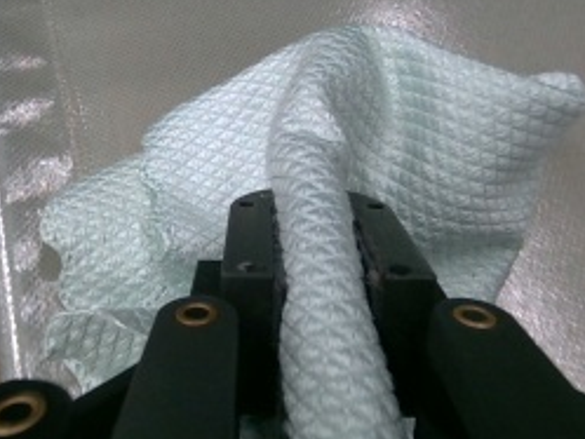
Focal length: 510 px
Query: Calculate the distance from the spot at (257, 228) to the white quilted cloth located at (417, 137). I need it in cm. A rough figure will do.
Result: distance from the spot at (257, 228) to the white quilted cloth located at (417, 137) is roughly 9 cm
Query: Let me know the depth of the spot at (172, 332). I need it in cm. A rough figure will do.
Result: By my estimate, the spot at (172, 332) is 7 cm from the camera.
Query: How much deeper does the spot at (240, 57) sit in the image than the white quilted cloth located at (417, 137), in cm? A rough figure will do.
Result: The depth offset of the spot at (240, 57) relative to the white quilted cloth located at (417, 137) is 21 cm.
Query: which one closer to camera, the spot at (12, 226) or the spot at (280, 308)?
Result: Of the spot at (12, 226) and the spot at (280, 308), the lower depth value goes to the spot at (280, 308).
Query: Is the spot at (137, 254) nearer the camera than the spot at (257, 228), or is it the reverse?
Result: Between the spot at (137, 254) and the spot at (257, 228), the lens is nearest to the spot at (257, 228).
